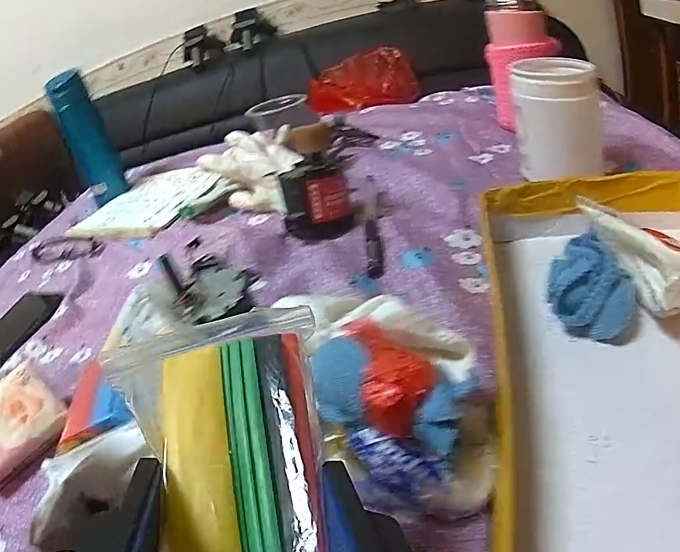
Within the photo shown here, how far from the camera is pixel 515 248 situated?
340 mm

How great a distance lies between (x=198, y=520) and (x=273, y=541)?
0.02 metres

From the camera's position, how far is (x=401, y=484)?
182 millimetres

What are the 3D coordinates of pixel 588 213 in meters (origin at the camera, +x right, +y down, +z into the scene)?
(0.165, -0.046, 0.289)

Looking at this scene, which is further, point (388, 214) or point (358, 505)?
point (388, 214)

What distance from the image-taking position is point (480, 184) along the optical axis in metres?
0.44

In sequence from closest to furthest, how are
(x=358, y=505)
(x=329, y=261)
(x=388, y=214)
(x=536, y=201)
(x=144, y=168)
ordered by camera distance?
(x=358, y=505) → (x=536, y=201) → (x=329, y=261) → (x=388, y=214) → (x=144, y=168)

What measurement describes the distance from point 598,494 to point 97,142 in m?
0.73

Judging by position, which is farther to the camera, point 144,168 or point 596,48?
point 596,48

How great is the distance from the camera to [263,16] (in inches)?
62.35

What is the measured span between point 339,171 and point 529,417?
25.2cm

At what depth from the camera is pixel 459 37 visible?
4.618 ft

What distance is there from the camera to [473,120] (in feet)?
1.93

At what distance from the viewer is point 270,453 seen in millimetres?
112

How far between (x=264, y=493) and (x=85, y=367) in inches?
11.35

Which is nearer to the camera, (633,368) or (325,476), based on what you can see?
(325,476)

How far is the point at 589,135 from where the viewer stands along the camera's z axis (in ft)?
1.23

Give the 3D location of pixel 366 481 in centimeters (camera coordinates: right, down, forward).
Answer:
(1.4, 8.6, 19.2)

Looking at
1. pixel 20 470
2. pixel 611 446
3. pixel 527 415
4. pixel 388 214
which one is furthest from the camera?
pixel 388 214

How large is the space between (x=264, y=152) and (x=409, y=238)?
0.22 m

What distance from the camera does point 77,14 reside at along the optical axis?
154.7cm

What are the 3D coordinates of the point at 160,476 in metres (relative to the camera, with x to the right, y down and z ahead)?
(-0.042, 0.047, 0.102)

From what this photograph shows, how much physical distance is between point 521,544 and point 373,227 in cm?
27.8
